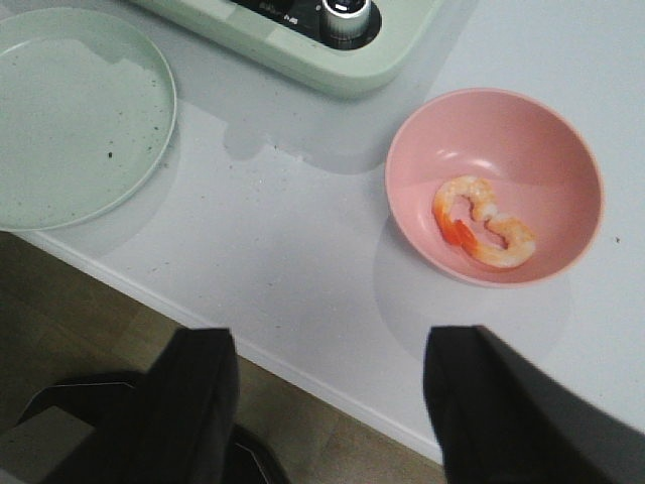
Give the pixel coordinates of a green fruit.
Not found.
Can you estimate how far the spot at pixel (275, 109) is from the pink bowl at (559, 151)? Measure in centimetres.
20.6 cm.
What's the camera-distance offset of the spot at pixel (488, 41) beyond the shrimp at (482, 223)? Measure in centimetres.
6.3 cm.
